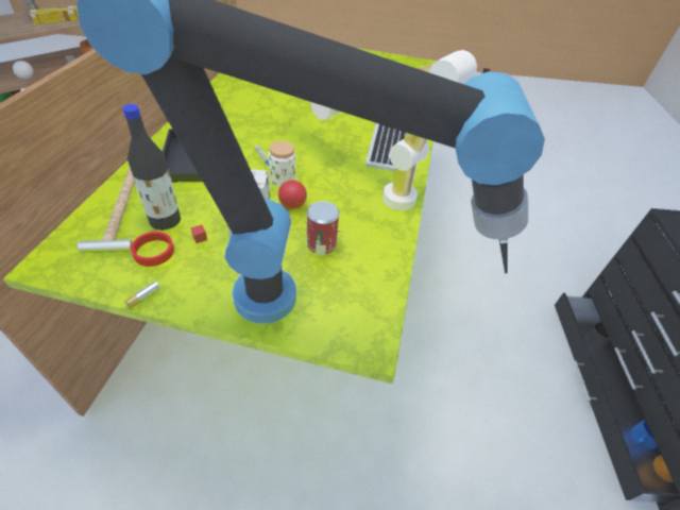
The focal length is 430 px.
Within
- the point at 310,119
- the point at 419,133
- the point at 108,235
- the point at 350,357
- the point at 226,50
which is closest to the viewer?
the point at 226,50

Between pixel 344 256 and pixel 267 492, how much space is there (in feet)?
2.820

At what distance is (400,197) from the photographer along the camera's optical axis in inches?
44.88

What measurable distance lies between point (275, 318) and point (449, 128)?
52.1 cm

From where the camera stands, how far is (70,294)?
35.21 inches

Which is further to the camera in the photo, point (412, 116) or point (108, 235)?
point (108, 235)

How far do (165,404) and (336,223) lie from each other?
3.393 ft

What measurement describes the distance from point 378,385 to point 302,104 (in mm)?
1082

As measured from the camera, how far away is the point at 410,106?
1.698 feet

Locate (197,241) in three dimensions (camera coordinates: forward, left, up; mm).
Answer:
(1015, 341, 32)

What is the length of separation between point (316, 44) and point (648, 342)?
1.587 m

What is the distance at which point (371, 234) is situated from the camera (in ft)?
3.556

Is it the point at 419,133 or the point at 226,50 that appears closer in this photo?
the point at 226,50

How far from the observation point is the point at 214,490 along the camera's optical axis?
1.351 metres

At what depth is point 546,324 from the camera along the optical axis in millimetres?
1889

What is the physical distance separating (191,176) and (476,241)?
5.086ft

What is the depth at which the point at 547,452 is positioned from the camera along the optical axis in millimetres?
1505

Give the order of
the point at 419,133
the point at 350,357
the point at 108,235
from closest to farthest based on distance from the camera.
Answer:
the point at 419,133 < the point at 350,357 < the point at 108,235

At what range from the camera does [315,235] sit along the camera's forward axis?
3.202 ft

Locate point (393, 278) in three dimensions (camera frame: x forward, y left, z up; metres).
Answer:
(0.986, -0.124, -0.055)

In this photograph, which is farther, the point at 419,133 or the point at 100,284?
the point at 100,284

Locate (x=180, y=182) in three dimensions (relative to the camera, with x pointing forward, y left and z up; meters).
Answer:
(1.174, 0.441, 0.201)

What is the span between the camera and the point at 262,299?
2.820ft
